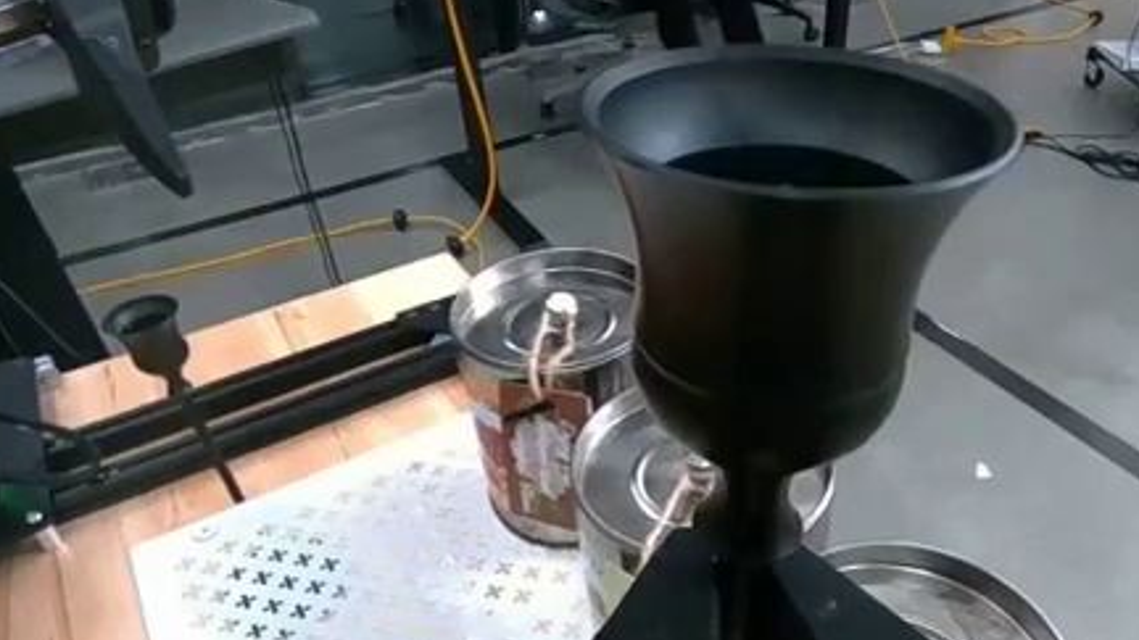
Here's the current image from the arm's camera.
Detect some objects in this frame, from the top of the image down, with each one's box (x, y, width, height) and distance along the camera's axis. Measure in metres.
- metal canister with lid: [451, 248, 184, 297]; 0.291 m
- metal canister with lid: [575, 390, 261, 229]; 0.236 m

